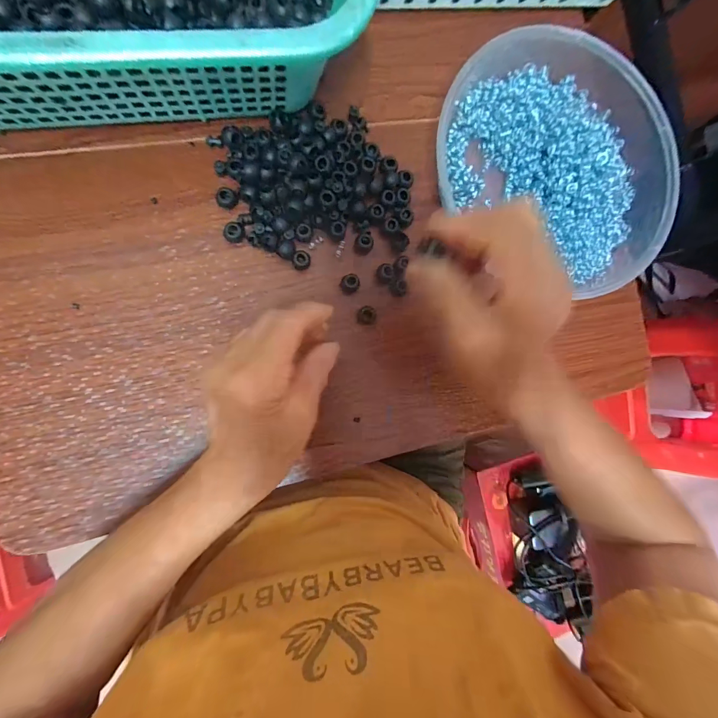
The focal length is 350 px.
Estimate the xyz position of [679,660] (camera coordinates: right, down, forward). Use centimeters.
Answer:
(15.8, 14.9, 17.0)

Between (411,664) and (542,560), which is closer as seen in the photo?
(411,664)

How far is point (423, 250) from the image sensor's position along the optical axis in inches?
7.89

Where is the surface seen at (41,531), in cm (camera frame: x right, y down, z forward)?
(-22.8, 12.3, 24.8)

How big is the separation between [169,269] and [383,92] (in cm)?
23.8

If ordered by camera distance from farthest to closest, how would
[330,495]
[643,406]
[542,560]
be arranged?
[643,406], [542,560], [330,495]

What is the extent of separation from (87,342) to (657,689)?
39.2cm

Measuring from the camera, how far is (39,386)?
0.25 meters

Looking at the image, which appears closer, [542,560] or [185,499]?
[185,499]

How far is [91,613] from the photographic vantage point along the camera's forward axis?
19.4cm

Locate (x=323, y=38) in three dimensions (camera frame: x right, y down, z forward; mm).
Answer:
(-20, -182, 197)

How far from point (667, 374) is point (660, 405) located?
0.366 ft

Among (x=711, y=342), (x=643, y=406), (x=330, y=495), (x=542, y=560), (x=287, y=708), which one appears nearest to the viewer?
(x=287, y=708)

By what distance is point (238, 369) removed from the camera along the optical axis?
0.18m

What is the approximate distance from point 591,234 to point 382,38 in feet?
0.82

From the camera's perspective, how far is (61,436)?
0.837ft

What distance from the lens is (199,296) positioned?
27.7cm

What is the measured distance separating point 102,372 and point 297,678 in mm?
237

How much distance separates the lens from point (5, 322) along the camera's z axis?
24.8 centimetres

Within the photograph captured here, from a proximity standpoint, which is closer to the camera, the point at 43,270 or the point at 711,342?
the point at 43,270

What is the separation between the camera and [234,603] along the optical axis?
0.22m

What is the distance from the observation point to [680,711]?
0.15 m

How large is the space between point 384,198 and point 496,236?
0.491 feet
